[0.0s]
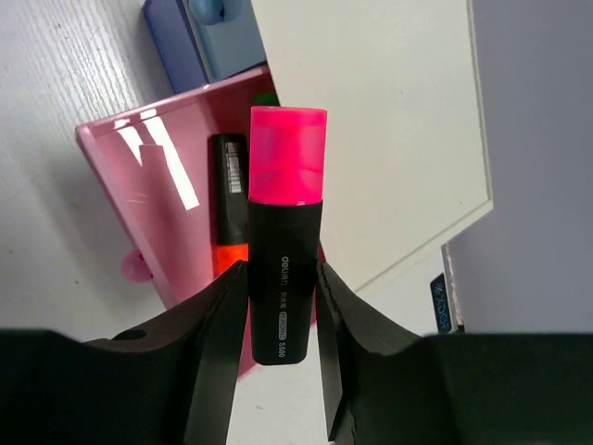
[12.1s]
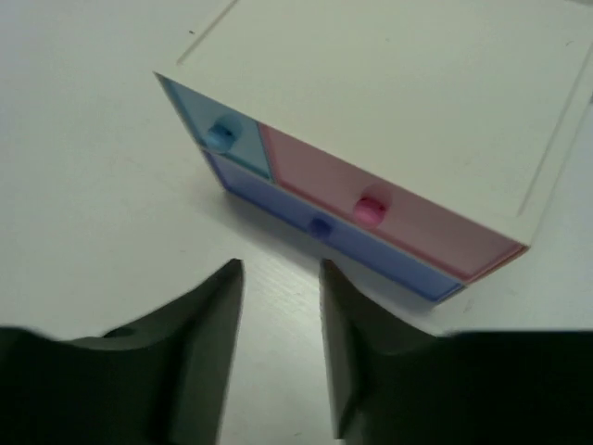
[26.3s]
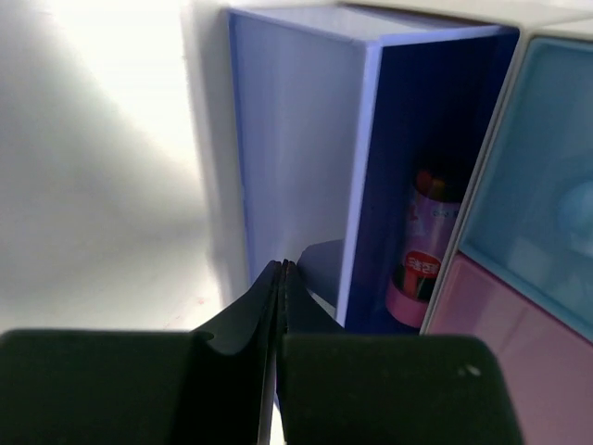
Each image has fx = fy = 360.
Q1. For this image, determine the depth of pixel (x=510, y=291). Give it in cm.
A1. 12.1

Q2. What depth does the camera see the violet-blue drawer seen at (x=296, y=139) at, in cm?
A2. 11.7

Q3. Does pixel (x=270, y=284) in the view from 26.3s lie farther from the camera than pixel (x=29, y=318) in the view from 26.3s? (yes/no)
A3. No.

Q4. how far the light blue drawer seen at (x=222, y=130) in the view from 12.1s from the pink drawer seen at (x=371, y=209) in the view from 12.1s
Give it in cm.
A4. 11.1

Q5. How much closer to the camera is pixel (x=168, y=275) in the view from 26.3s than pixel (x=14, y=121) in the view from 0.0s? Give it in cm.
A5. 7.4

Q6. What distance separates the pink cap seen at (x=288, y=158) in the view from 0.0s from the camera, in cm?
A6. 12.1

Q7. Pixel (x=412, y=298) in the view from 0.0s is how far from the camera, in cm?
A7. 51.9

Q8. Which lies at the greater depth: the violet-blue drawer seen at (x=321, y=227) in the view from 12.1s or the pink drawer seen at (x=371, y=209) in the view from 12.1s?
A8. violet-blue drawer

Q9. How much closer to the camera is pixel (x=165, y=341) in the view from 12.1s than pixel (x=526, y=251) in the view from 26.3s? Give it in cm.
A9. 4.2

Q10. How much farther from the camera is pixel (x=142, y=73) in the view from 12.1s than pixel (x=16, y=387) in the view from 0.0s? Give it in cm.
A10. 41.0

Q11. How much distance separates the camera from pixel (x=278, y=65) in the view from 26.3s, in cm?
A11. 11.2

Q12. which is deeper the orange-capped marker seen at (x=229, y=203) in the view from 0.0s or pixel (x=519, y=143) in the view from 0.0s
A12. pixel (x=519, y=143) in the view from 0.0s

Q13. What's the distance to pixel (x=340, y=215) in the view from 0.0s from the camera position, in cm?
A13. 21.4

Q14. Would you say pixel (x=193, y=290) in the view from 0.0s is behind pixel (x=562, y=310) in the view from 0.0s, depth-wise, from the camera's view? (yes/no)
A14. No.

